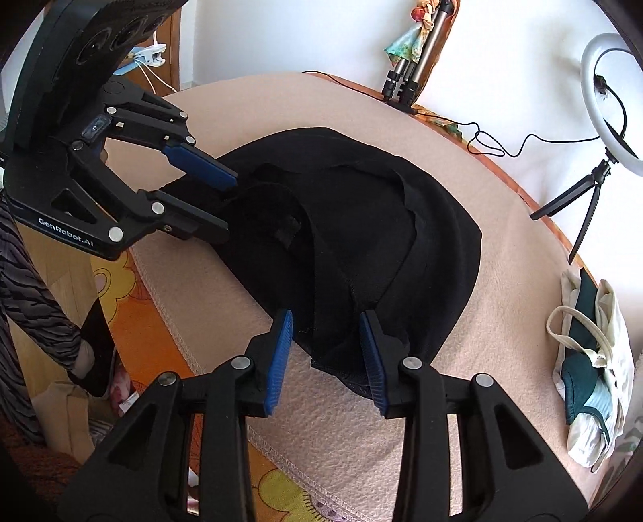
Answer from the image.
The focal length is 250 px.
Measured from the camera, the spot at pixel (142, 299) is 132 mm away.
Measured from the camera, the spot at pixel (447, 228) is 176 mm away.
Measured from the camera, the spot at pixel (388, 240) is 160 mm away.
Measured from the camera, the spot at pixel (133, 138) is 109 mm away.
